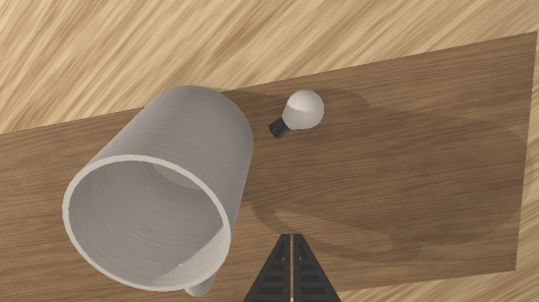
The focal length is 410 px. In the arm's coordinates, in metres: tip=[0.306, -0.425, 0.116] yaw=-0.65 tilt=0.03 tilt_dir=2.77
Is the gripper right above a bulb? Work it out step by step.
Bulb: pixel (299, 113)
Going straight down, the gripper lands at: (296, 116)
Error right in the picture ≈ 0.002 m
Error up in the picture ≈ 0.003 m
Picture right, in the arm's axes = (cos(yaw), sin(yaw)) = (cos(-0.65), sin(-0.65)) = (0.796, -0.605)
Picture up, in the arm's axes = (-sin(yaw), cos(yaw)) = (0.605, 0.796)
Move = error right × picture right + error up × picture up = 0.002 × (0.796, -0.605) + 0.003 × (0.605, 0.796) = (0.003, 0.001) m
Target = tip + move = (0.306, -0.425) + (0.003, 0.001) = (0.309, -0.424) m
Distance to move = √(0.003² + 0.001²) = 0.003 m
Lined up (within 0.02 m)? 0.003 < 0.02, so yes
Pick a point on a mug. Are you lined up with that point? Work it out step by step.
Mug: pixel (159, 203)
Going straight down, the gripper lands at: (296, 116)
Error right in the picture ≈ -0.097 m
Error up in the picture ≈ -0.061 m
Picture right, in the arm's axes = (cos(yaw), sin(yaw)) = (cos(-0.65), sin(-0.65)) = (0.796, -0.605)
Picture up, in the arm's axes = (-sin(yaw), cos(yaw)) = (0.605, 0.796)
Move = error right × picture right + error up × picture up = -0.097 × (0.796, -0.605) + (-0.061) × (0.605, 0.796) = (-0.114, 0.010) m
Target = tip + move = (0.306, -0.425) + (-0.114, 0.010) = (0.192, -0.415) m
Distance to move = √((-0.114)² + 0.010²) = 0.114 m
Lined up (within 0.02 m)? 0.114 ≥ 0.02, so no
